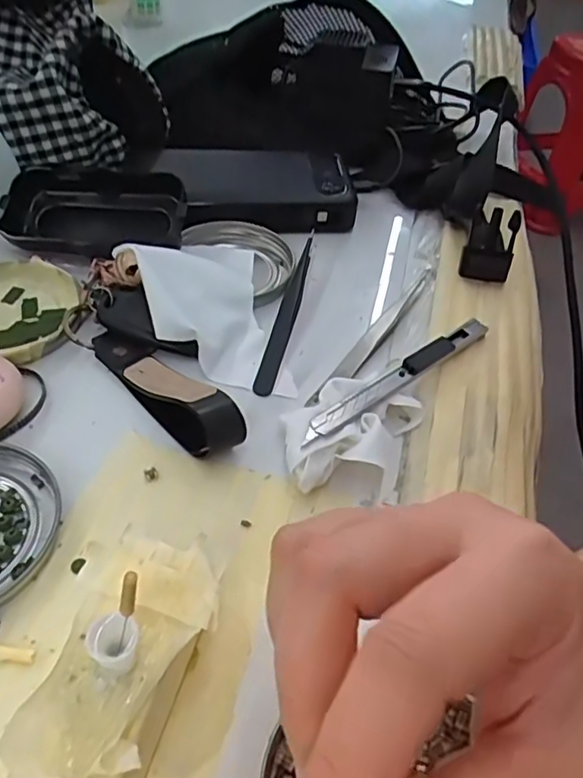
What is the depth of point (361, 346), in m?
0.34
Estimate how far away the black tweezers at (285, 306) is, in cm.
35.1
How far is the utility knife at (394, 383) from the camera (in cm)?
30.6
